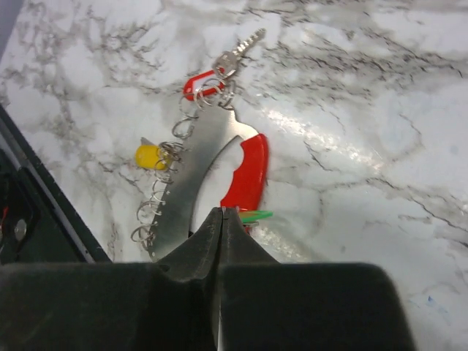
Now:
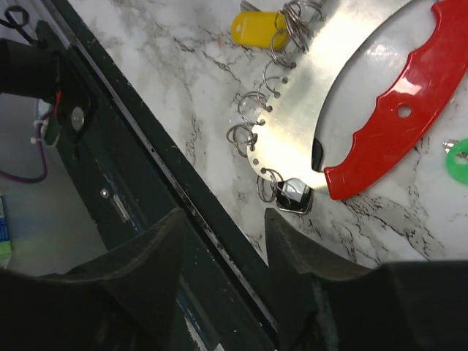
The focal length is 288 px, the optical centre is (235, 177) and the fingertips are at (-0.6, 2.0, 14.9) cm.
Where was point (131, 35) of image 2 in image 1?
[69, 160]
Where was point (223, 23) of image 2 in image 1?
[131, 152]
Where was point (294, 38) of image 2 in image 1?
[170, 163]
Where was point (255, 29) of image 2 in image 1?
[149, 157]
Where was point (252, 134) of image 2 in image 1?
[150, 233]
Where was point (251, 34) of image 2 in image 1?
[148, 160]
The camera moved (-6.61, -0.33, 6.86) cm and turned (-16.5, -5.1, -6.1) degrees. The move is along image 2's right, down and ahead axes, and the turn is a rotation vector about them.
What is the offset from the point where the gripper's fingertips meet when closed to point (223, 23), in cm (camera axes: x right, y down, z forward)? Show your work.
In image 1: (131, 152)
Lens distortion: small
With the camera's turn undone = (131, 152) rotated by (16.5, 5.1, 6.1) degrees = (161, 55)
Parallax in x = 161 - 223 = -62 px
Pixels from centre = 161 - 235 = -74 px
Depth = (focal length × move right - pixels from centre × move ahead) / parallax = (288 × (-6.61) - (-74) × 6.86) / (-62) = (-1903.68 - (-507.64)) / (-62) = -1396.04 / (-62) = 22.5 cm
Right of the camera = (x - centre x) × depth / focal length = (223 - 235) × 22.5 / 288 = -0.9 cm
Down from the camera = (y - centre y) × depth / focal length = (23 - 177) × 22.5 / 288 = -12.0 cm
From the fingertips = (right, down, depth) - fingertips = (-0.9, -12.0, 22.5) - (-0.6, 2.0, 14.9) = (-0.3, -14.0, 7.6) cm
Between the fingers? no
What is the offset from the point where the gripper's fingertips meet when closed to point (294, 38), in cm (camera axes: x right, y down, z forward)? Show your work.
In image 1: (170, 163)
Lens distortion: small
With the camera's turn undone = (170, 163) rotated by (16.5, 5.1, 6.1) degrees = (200, 71)
Parallax in x = 200 - 294 = -94 px
Pixels from centre = 200 - 235 = -35 px
Depth = (focal length × move right - pixels from centre × move ahead) / parallax = (288 × (-6.61) - (-35) × 6.86) / (-94) = (-1903.68 - (-240.1)) / (-94) = -1663.58 / (-94) = 17.7 cm
Right of the camera = (x - centre x) × depth / focal length = (294 - 235) × 17.7 / 288 = 3.6 cm
Down from the camera = (y - centre y) × depth / focal length = (38 - 177) × 17.7 / 288 = -8.5 cm
From the fingertips = (right, down, depth) - fingertips = (3.6, -8.5, 17.7) - (-0.6, 2.0, 14.9) = (4.2, -10.5, 2.8) cm
Between the fingers? no
